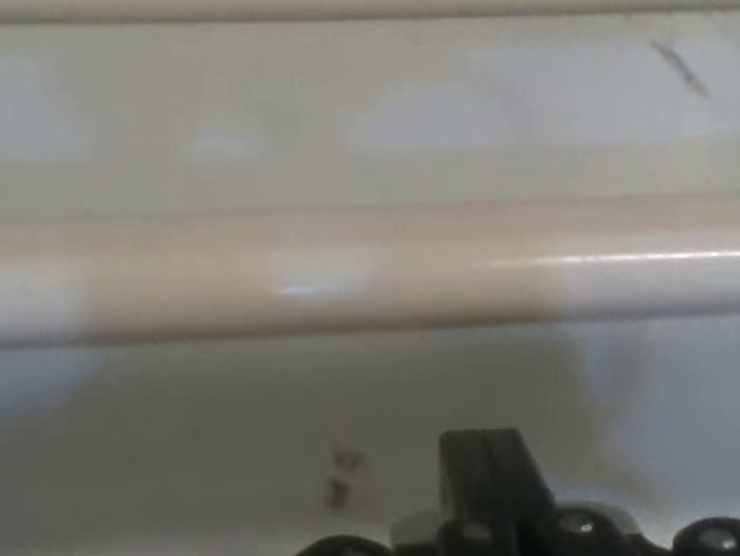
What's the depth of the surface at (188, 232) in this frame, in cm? 15.6 centimetres
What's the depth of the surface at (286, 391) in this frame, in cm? 25.6 centimetres
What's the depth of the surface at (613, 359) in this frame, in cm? 27.1 centimetres
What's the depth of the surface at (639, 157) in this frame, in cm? 29.5 centimetres
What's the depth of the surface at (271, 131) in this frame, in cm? 28.4 centimetres
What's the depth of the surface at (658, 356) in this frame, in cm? 27.3 centimetres
